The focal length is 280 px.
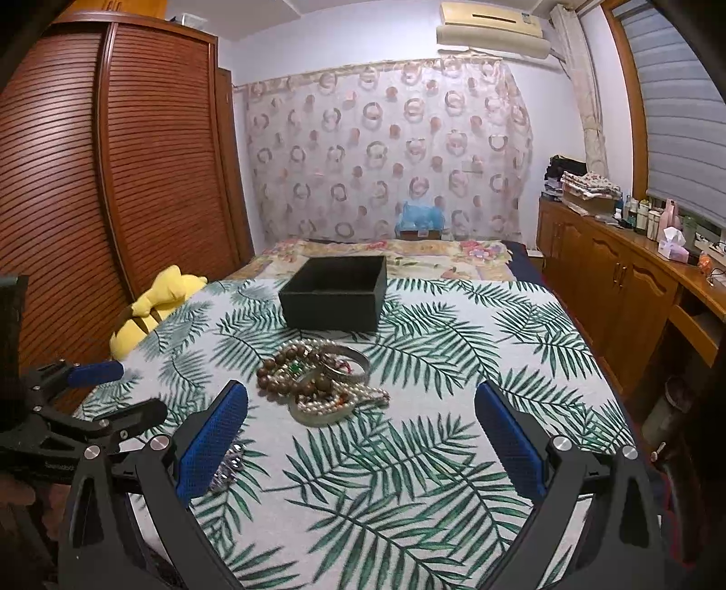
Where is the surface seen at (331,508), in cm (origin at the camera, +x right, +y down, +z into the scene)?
(-2.2, 15.1, 16.9)

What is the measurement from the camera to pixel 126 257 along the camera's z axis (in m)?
0.754

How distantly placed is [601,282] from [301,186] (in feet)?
7.426

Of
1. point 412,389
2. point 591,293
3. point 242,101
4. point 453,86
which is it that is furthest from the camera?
point 242,101

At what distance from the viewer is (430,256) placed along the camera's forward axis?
136.9 cm

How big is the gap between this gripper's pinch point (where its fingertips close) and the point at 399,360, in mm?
187

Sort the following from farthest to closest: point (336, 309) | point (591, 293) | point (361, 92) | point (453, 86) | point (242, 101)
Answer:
point (242, 101)
point (361, 92)
point (453, 86)
point (591, 293)
point (336, 309)

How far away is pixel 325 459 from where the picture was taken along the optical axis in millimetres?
209

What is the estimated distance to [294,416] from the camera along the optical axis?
0.828 feet

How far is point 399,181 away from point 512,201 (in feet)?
2.998

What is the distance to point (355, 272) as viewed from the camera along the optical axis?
45.3 cm

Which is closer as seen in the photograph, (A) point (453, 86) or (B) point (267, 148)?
(A) point (453, 86)

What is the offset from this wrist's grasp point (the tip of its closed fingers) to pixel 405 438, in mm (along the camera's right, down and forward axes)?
(37, 77, 92)

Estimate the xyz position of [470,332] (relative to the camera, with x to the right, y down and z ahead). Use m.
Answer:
(0.140, 0.033, 0.338)

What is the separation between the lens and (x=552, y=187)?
1.622 metres

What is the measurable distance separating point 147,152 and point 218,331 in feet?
3.250

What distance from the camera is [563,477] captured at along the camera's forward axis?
4.8 cm

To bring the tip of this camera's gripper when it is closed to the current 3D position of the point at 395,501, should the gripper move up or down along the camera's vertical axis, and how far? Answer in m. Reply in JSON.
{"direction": "down", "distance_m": 0.109}

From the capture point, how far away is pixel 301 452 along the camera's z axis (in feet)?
0.710

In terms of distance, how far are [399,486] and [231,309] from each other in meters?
0.396

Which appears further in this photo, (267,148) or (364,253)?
(267,148)

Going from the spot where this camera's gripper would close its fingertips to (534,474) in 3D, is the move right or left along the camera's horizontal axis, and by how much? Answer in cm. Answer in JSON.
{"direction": "right", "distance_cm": 4.8}

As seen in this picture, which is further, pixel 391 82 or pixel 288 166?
pixel 288 166

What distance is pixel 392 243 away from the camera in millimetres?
1536

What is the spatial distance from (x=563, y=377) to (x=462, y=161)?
2.057 m

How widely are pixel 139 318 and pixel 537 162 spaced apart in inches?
101.33

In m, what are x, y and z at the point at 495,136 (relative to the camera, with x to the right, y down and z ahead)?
(1.009, -1.277, 1.647)
